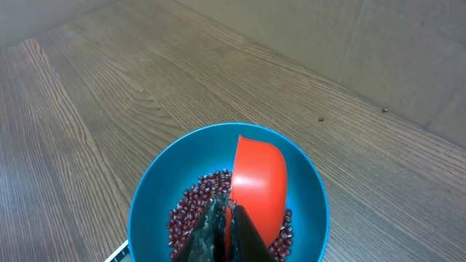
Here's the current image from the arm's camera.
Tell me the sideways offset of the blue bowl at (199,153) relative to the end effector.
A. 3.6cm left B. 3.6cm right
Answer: A.
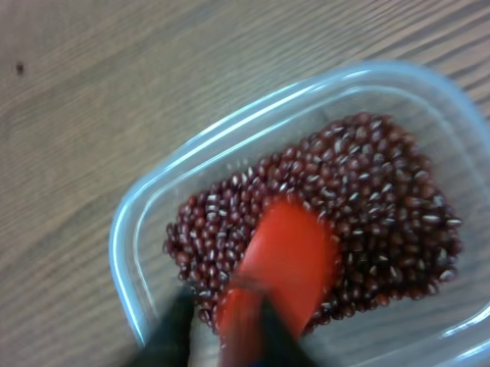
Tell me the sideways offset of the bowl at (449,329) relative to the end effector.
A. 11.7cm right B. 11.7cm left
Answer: A.
